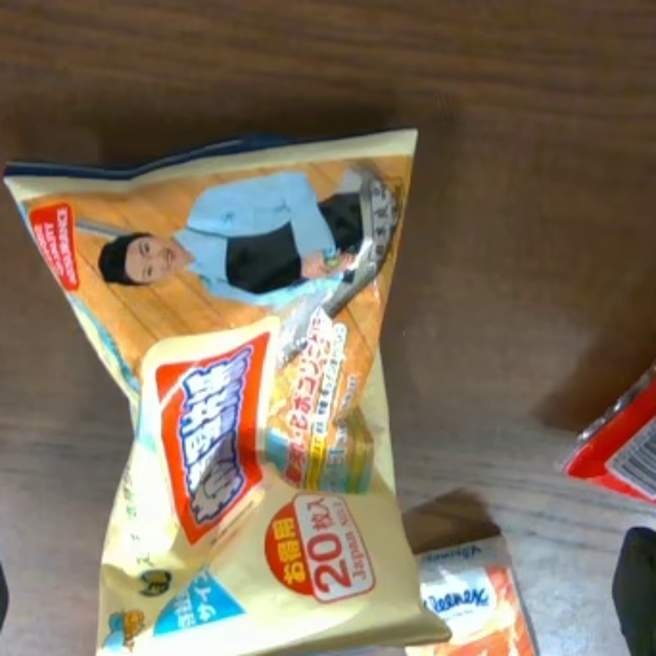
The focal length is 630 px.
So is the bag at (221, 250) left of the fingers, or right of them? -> left
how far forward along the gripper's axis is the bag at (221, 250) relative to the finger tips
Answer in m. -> 0.118
